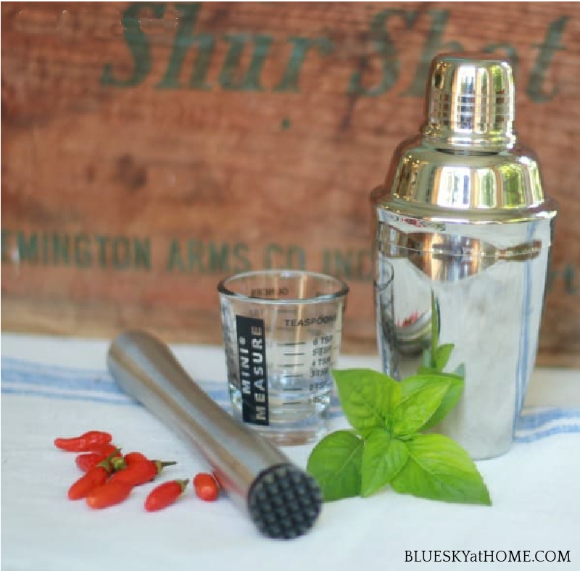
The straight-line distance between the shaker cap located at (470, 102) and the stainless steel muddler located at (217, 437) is 155 mm.
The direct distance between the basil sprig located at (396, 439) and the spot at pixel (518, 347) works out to 64 mm.
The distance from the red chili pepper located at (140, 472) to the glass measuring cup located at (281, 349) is 78 mm.
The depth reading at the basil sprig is 542 mm.
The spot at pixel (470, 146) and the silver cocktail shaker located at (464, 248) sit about 38 mm from each other.
